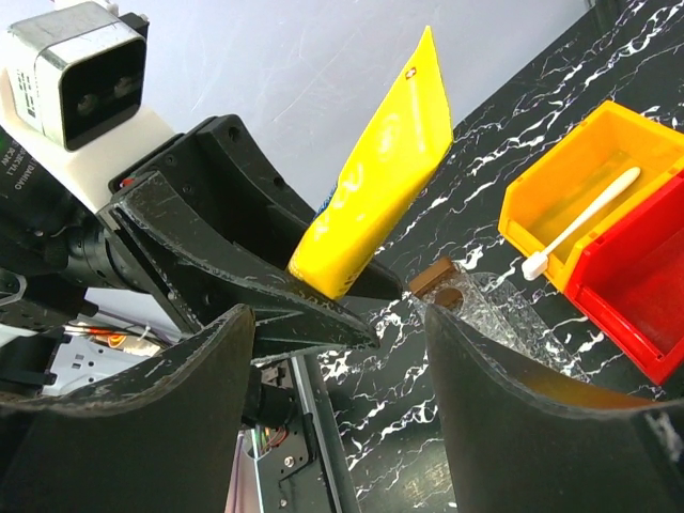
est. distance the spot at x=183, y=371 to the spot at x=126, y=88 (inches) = 5.5
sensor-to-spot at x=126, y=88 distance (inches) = 6.8
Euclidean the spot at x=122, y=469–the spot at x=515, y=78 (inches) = 29.5
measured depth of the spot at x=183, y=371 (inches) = 3.4
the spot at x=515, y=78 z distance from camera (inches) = 26.2
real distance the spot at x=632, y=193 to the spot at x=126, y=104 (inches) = 20.1
